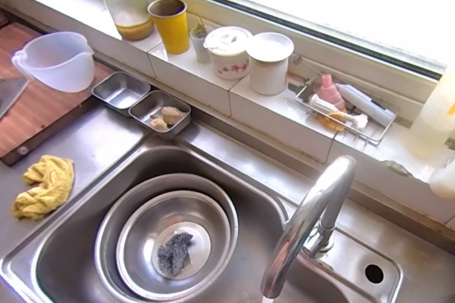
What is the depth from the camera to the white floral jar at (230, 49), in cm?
65.2
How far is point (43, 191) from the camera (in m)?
0.61
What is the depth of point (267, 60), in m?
0.58
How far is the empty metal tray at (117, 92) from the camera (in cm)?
79.2
